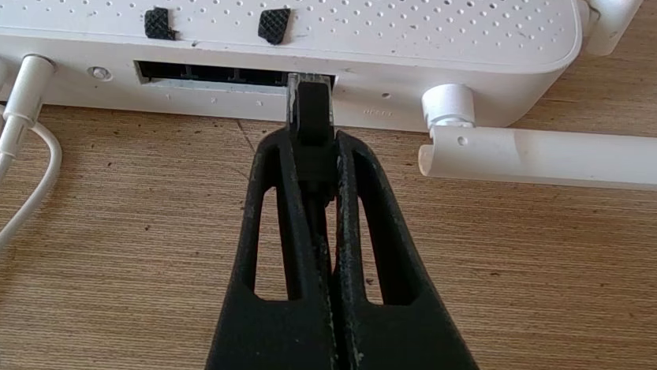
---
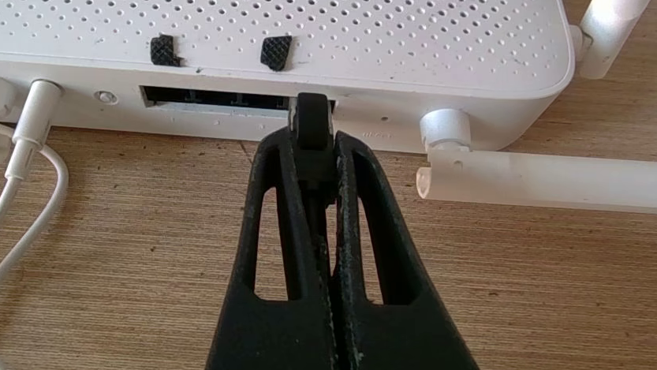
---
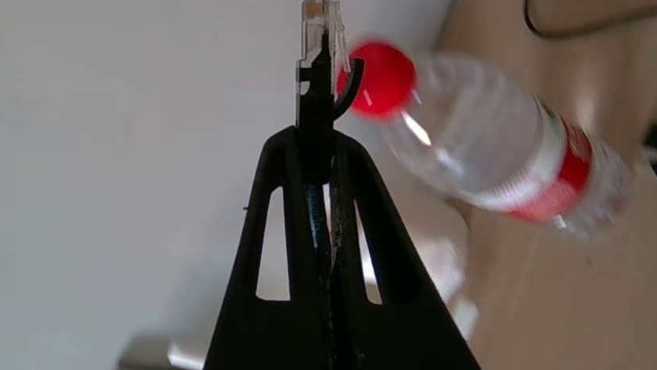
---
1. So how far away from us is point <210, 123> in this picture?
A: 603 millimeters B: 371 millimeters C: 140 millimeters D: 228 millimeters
B
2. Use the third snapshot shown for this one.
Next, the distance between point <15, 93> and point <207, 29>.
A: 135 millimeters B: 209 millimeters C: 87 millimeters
A
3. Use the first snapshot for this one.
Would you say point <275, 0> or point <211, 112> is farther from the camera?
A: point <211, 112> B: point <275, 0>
A
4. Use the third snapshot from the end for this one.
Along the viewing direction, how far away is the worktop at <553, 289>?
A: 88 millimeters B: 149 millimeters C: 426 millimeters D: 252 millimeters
B
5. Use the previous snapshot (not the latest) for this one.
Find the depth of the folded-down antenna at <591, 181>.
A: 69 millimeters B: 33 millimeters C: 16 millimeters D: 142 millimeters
D
